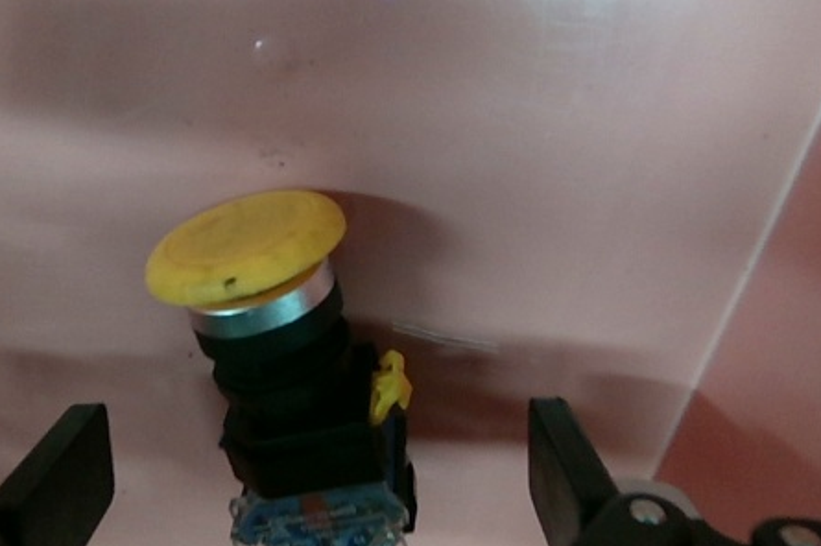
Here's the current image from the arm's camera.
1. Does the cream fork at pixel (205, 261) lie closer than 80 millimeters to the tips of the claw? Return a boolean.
I can't tell, because I don't see any cream fork.
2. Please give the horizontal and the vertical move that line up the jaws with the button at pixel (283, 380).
6 millimeters to the left, 25 millimeters up
